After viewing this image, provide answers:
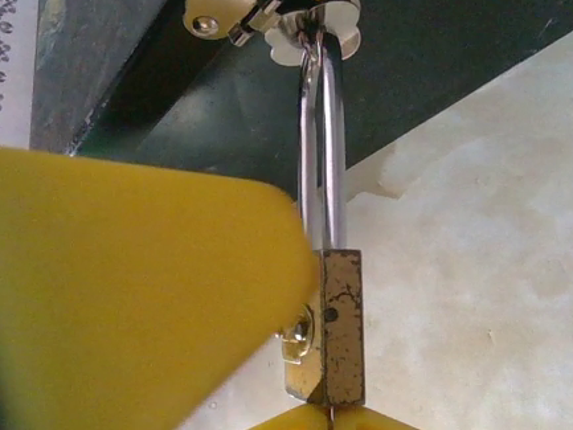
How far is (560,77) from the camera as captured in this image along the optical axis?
0.408 ft

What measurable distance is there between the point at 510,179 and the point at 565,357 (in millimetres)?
46

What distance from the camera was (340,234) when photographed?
0.096 m

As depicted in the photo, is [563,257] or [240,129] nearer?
[563,257]

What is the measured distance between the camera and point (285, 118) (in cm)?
13.9

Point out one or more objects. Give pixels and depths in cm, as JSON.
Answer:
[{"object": "silvery metal hasp", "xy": [323, 23], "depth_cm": 10.5}]

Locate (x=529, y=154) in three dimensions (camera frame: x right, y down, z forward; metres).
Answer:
(0.062, -0.015, 0.128)

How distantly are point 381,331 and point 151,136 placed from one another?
88 mm

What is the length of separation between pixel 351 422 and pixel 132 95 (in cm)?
8.4

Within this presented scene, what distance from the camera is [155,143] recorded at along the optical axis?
5.51 inches

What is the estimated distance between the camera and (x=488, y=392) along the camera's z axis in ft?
0.419

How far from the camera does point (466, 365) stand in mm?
134

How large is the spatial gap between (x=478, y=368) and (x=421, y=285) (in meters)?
0.029

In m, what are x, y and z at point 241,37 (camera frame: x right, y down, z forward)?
(-0.009, -0.035, 0.105)

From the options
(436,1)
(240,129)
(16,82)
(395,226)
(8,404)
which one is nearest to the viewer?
(8,404)

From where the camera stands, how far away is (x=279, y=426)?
0.079 m

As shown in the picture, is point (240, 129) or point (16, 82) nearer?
point (240, 129)

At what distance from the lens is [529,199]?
12.6cm
